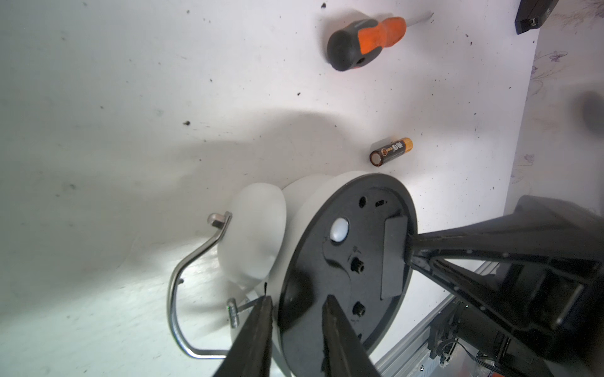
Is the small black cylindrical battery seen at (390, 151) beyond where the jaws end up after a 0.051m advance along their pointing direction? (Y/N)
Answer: Y.
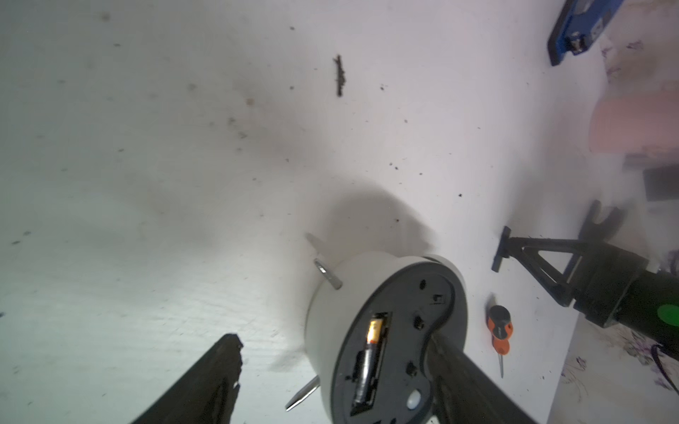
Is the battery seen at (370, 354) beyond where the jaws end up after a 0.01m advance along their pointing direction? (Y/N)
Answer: Y.
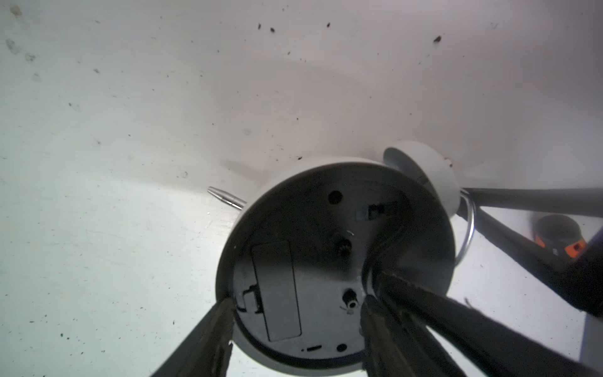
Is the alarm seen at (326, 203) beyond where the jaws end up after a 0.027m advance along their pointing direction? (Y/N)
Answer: N.
